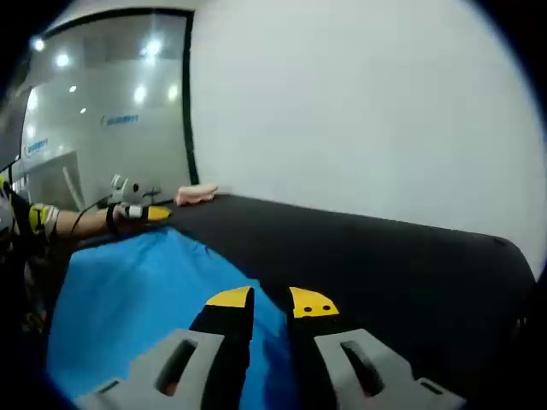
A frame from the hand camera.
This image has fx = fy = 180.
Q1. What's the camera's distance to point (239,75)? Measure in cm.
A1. Approximately 55.9 cm.

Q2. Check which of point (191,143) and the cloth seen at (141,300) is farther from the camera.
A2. Point (191,143).

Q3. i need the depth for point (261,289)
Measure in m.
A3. 0.193 m, roughly.

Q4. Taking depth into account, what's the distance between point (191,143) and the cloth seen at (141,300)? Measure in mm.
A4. That's roughly 1032 mm.

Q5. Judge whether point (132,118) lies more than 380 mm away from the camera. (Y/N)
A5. Y

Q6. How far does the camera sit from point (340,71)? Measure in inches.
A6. About 12.6 in from the camera.

